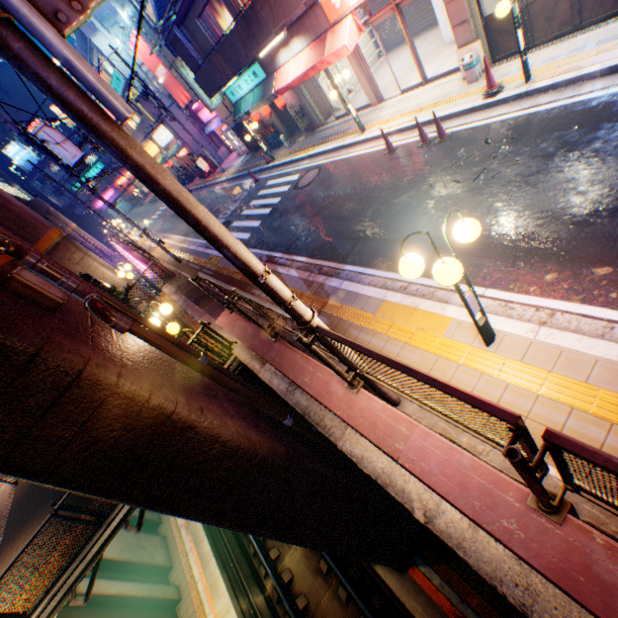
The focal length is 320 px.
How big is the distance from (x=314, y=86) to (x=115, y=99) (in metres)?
16.9

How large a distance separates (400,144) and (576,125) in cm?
506

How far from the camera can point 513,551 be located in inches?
98.1

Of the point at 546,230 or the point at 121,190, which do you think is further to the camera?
the point at 121,190

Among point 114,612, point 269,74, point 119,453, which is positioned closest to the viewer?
point 119,453

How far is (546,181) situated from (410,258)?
181 inches

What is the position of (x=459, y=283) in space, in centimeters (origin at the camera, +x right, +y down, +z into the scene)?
(277, -47, 583)

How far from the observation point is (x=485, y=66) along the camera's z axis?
26.5ft

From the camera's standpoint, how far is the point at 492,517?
2682 mm

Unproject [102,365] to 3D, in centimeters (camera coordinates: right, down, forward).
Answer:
(-233, 64, 357)

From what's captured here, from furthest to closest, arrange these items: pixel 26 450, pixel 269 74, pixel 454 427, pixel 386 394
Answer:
pixel 269 74 > pixel 386 394 > pixel 454 427 > pixel 26 450

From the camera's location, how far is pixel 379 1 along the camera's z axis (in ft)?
51.0

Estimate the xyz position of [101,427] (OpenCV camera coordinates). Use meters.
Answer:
(-2.35, 1.35, 3.58)

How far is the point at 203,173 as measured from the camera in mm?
30256

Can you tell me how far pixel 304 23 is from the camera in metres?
11.9

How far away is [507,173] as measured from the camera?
674 centimetres

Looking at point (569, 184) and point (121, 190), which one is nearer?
point (569, 184)

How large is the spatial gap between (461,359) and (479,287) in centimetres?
155

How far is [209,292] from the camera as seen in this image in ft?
24.8

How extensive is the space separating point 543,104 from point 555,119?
0.85 m

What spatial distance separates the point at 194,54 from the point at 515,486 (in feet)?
68.2

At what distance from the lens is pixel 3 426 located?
3085mm

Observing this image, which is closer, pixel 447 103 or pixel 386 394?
pixel 386 394
